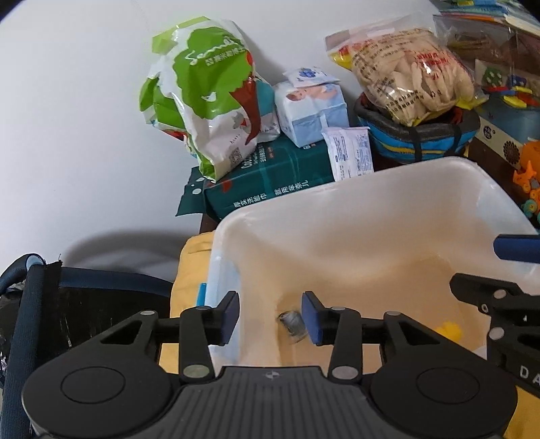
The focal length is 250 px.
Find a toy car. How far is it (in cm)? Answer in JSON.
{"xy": [292, 323], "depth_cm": 28.1}
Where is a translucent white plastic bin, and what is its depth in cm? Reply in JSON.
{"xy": [338, 209], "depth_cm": 23.7}
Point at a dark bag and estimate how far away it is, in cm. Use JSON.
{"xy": [68, 304], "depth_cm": 54.9}
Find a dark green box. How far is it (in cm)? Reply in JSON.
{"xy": [270, 182], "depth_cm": 41.7}
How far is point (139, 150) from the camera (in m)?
0.534
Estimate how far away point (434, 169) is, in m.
0.205
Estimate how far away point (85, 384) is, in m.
0.044
